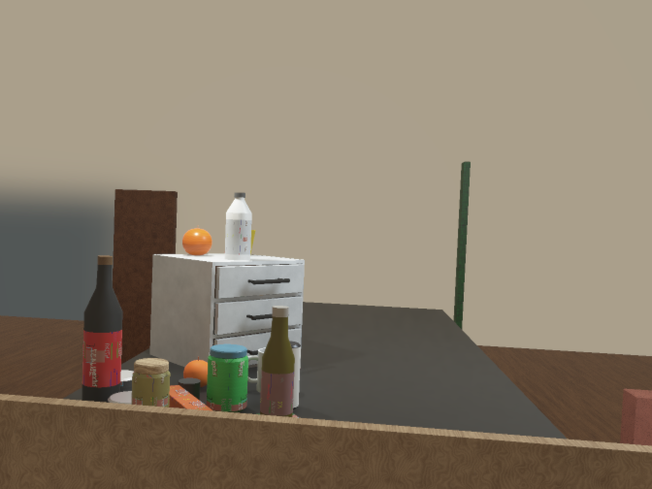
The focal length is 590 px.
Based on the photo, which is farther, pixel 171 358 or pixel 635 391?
pixel 635 391

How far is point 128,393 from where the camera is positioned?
1148 millimetres

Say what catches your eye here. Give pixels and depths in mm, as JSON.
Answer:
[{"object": "jar", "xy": [227, 377], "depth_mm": 1160}, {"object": "bottle", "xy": [102, 338], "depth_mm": 1157}]

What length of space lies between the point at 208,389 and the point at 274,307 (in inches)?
10.07

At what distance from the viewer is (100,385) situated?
1160mm

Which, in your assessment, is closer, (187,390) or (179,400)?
(179,400)

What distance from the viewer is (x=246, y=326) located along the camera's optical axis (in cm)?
151.3

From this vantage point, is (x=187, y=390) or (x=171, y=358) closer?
(x=187, y=390)

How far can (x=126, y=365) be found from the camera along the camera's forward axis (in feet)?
4.920

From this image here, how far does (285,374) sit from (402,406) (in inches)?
13.85

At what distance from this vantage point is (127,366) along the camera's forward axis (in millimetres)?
1490

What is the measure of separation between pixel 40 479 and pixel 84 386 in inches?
21.72

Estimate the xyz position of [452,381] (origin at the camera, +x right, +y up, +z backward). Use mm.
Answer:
(318, -347, -1518)

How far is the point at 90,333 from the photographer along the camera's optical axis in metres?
1.156

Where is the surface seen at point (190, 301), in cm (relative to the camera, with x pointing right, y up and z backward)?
(-34.6, -14.6, -149.7)

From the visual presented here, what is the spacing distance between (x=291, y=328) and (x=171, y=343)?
343 mm

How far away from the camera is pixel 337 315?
2.503 m

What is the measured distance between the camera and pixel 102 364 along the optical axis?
1.159m
